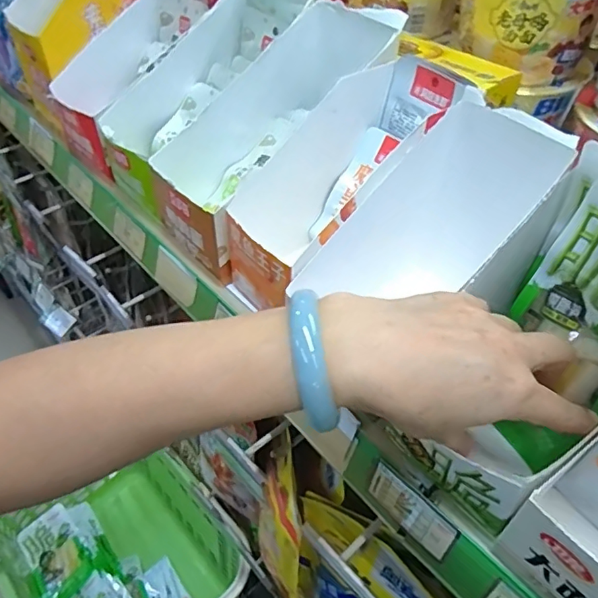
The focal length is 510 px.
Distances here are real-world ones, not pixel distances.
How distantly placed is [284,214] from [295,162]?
45 mm

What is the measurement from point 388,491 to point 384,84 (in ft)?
1.02

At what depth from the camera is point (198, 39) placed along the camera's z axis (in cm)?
50.9

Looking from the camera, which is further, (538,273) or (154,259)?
(154,259)

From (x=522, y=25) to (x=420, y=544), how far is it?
0.42 meters

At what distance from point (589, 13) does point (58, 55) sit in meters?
0.51

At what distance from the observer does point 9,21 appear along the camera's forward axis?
0.55 metres

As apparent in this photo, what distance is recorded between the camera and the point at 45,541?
921mm

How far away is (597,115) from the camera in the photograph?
440 mm

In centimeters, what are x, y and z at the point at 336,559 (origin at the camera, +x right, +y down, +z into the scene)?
(2.7, 18.8, 37.5)

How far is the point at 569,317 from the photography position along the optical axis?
0.998 ft

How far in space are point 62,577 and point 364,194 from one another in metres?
0.86

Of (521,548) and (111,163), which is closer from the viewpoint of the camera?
(521,548)

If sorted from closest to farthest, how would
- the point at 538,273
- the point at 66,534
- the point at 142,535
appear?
the point at 538,273, the point at 66,534, the point at 142,535

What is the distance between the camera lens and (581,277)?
0.29m

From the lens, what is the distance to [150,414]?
22.9cm

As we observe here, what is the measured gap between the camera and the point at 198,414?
0.23 m

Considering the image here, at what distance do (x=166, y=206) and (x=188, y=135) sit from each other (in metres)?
0.06

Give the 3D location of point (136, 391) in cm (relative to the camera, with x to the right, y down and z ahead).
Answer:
(-7.2, 4.1, 22.9)

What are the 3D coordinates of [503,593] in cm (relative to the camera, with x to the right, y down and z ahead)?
(11.3, 16.2, 28.4)

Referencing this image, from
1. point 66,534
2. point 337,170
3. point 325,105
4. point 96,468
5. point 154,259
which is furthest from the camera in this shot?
point 66,534

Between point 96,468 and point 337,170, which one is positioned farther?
point 337,170

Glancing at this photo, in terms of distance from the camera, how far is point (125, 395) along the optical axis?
0.23 meters
